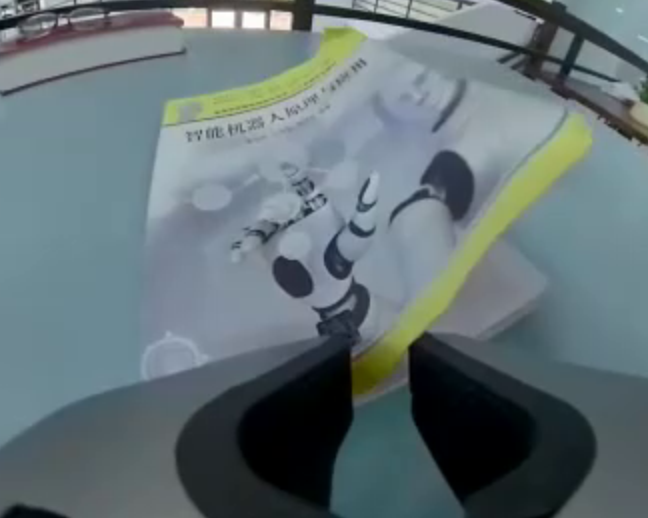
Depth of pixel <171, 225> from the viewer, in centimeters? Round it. The camera is 16cm from pixel <171, 225>.
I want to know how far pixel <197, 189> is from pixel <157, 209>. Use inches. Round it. About 1in.
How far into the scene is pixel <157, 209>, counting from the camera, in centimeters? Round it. About 16cm from the camera.
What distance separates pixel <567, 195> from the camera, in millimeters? Somewhere near 218mm.
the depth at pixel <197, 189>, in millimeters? Close to 172mm.
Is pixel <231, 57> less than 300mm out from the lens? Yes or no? no
